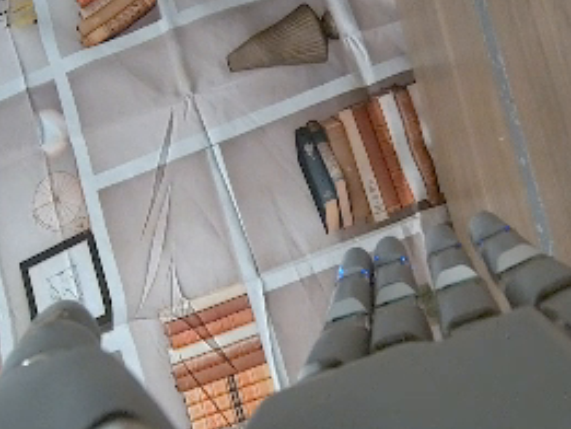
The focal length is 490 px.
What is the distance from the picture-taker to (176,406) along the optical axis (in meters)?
0.549

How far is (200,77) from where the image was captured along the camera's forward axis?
2.005ft

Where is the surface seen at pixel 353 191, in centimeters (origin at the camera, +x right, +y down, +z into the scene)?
(7.9, -2.4, 54.7)

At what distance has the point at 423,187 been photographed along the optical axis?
54.2 cm

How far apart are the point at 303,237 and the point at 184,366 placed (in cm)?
18.7

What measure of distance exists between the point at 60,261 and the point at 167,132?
191 mm

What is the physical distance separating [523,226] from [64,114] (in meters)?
0.559

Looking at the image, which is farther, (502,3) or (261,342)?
(261,342)

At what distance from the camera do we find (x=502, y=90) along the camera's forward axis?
293 millimetres

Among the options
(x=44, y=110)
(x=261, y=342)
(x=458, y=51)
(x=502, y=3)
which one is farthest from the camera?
(x=44, y=110)

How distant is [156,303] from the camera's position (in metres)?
0.572

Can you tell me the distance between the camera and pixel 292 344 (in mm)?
535

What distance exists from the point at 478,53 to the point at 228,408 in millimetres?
412

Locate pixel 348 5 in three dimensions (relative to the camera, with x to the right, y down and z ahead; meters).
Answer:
(0.079, -0.233, 0.590)

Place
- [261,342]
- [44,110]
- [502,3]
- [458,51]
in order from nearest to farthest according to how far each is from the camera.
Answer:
1. [502,3]
2. [458,51]
3. [261,342]
4. [44,110]

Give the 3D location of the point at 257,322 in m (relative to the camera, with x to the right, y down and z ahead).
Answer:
(-0.030, 0.111, 0.545)

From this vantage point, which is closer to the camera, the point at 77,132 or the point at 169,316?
the point at 169,316

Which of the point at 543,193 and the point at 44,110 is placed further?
the point at 44,110

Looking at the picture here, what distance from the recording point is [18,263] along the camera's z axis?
0.617 metres

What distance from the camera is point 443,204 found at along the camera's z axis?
21.21 inches

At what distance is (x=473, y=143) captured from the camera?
0.377 meters

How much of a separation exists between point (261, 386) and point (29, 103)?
44.1 centimetres

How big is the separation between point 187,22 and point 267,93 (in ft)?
0.457
